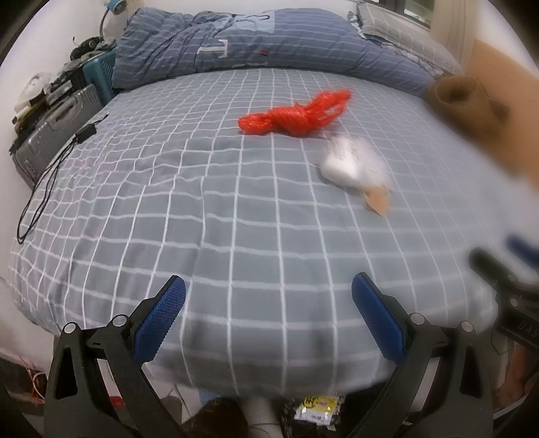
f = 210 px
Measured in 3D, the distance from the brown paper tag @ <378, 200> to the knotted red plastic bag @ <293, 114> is 19.3 cm.
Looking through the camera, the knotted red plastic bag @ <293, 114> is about 30.9 cm away.
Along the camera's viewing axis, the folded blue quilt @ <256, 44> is 57.4 cm out.
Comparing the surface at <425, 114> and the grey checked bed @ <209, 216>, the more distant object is the surface at <425, 114>.
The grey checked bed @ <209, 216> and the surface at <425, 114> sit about 80.5 cm from each other.
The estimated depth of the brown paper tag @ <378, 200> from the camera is 24.8 cm.
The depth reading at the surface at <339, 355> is 15.7 cm.
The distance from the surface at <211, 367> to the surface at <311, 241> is 16.7 cm.
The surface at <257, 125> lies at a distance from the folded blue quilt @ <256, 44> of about 57.2 cm.
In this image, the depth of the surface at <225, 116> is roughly 39.6 cm.
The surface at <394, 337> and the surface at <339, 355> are 12.4 cm apart.
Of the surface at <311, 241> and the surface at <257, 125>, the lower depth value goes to the surface at <311, 241>.
